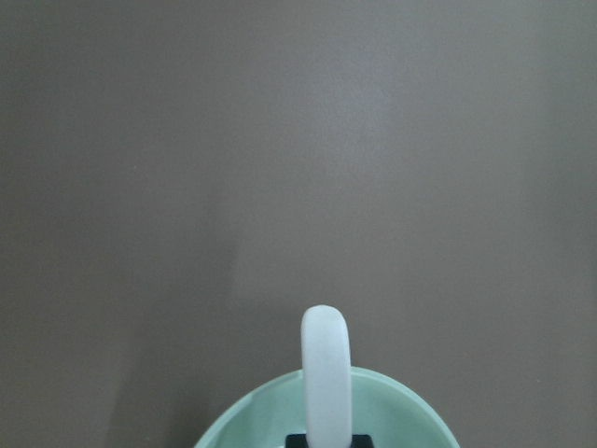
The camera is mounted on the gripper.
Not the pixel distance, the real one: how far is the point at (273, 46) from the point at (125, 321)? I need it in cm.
About 18.3 cm, straight-line.
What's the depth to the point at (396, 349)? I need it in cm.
25.2 cm.
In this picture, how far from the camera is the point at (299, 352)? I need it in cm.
The camera is 23.3 cm from the point at (299, 352).
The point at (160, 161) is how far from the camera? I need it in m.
It's 0.233 m away.
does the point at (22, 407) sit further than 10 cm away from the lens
Yes.
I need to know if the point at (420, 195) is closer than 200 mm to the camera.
No.
